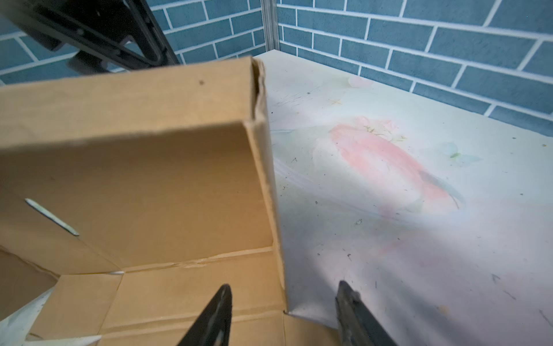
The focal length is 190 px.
<question>Which direction, left or right, aligns the end effector with the box at <139, 207>?
A: right B: left</question>
<answer>B</answer>
<question>What's the approach-axis offset to the box at <139, 207> from the fingertips?
A: 12 mm B: 6 mm C: 47 mm D: 24 mm</question>
<answer>C</answer>
